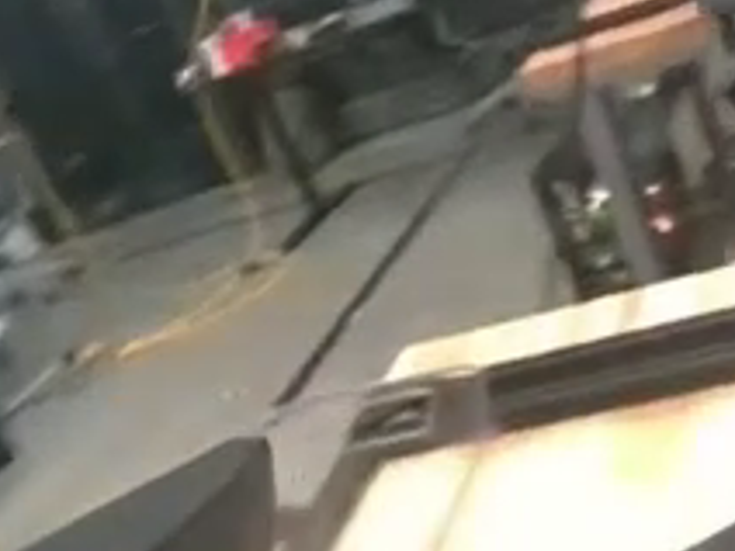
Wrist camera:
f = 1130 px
Prompt: Depth comparison between the spot at pixel x=240, y=272 and the spot at pixel x=116, y=427: which is farther?
Response: The spot at pixel x=240, y=272.

Prompt: Distance of the spot at pixel x=84, y=181 from the lens?
Response: 536cm.

Prompt: Report the point-to-point distance between the spot at pixel x=656, y=278 and the spot at pixel x=84, y=181.
Response: 370cm.

Prompt: Depth estimate for the spot at pixel x=154, y=116, please.
Response: 522cm.

Prompt: Quick one: depth of the spot at pixel x=67, y=105?
Response: 527cm.

